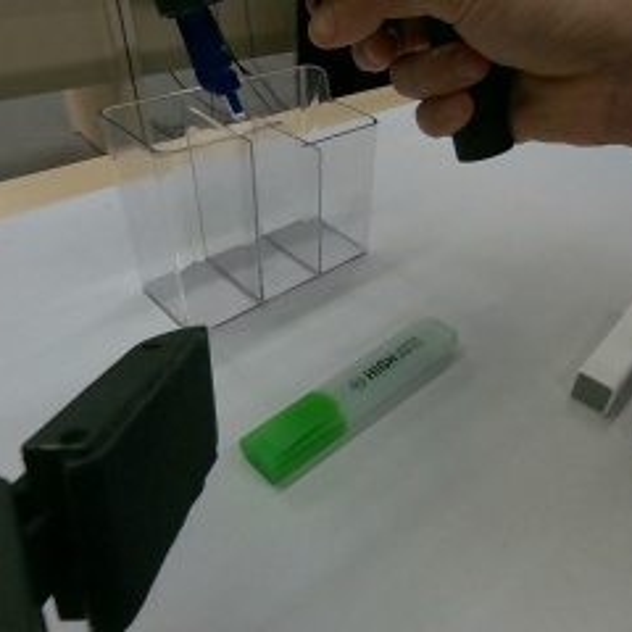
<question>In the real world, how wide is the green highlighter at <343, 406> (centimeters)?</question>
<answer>2.6 cm.</answer>
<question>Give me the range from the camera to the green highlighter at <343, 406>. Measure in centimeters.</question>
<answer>24.9 cm.</answer>
